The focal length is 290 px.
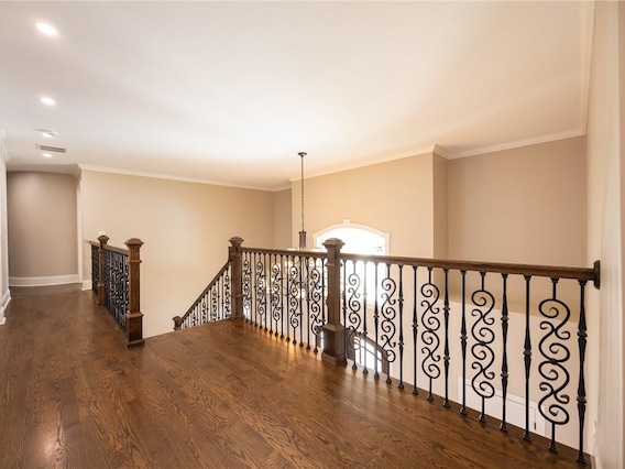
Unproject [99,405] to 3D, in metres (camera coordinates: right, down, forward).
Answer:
(-1.49, 1.20, 1.97)

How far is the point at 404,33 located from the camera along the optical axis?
2.18m

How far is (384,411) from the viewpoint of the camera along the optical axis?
6.53 feet

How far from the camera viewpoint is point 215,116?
347 centimetres

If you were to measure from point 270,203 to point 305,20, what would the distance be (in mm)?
7138

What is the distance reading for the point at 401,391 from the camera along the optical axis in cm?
225

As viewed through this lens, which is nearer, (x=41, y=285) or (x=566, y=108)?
(x=566, y=108)

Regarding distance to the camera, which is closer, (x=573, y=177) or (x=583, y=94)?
(x=583, y=94)

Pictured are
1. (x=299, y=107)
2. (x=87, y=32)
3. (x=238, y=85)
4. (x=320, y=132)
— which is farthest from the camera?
(x=320, y=132)

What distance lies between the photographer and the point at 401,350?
2.27 m

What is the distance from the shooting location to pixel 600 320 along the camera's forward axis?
1.74 m

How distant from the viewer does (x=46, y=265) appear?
256 inches

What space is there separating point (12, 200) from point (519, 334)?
10.1 metres

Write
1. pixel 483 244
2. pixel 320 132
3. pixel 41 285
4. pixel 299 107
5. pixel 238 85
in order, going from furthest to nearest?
pixel 41 285 → pixel 483 244 → pixel 320 132 → pixel 299 107 → pixel 238 85

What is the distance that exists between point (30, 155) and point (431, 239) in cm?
725

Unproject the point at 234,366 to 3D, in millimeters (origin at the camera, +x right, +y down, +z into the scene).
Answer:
(-708, 1187, 2606)

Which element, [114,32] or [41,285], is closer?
[114,32]

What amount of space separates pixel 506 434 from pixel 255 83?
3.25 meters

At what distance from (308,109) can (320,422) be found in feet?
9.97

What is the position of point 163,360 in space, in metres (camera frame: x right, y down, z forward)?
(-1.41, 1.18, 2.67)

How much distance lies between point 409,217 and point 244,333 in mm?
3311

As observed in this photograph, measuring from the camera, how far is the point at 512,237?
15.5 ft

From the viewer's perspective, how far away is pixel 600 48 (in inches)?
67.7
